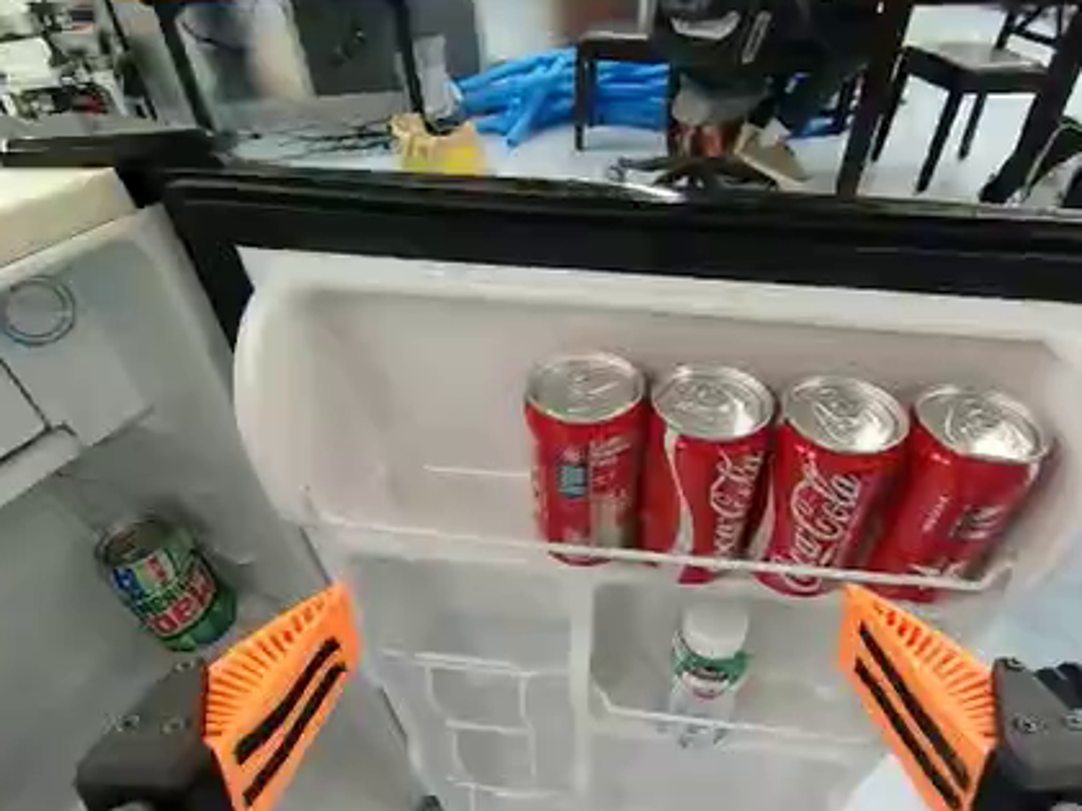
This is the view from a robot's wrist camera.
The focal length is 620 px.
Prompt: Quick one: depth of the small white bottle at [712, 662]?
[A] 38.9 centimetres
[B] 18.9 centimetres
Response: A

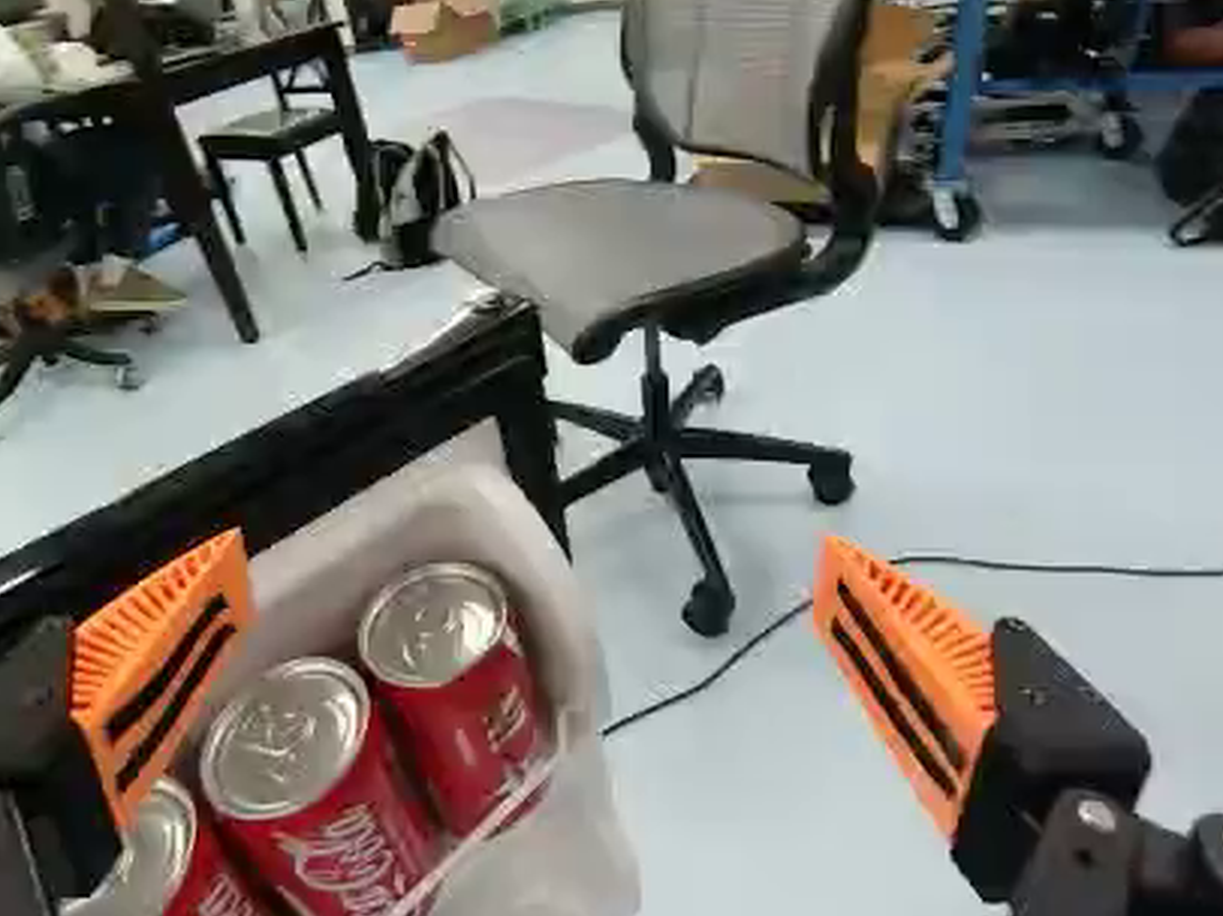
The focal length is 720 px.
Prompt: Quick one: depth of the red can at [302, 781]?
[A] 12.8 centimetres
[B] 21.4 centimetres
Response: B

